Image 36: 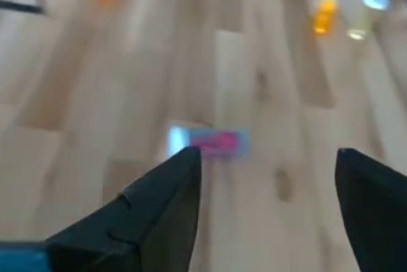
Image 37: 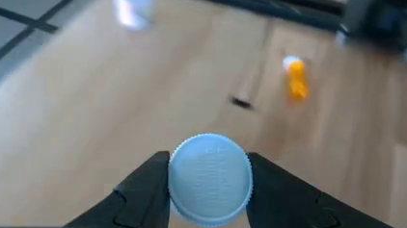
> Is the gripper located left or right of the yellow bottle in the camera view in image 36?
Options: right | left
left
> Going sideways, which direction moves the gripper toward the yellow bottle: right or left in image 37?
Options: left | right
right
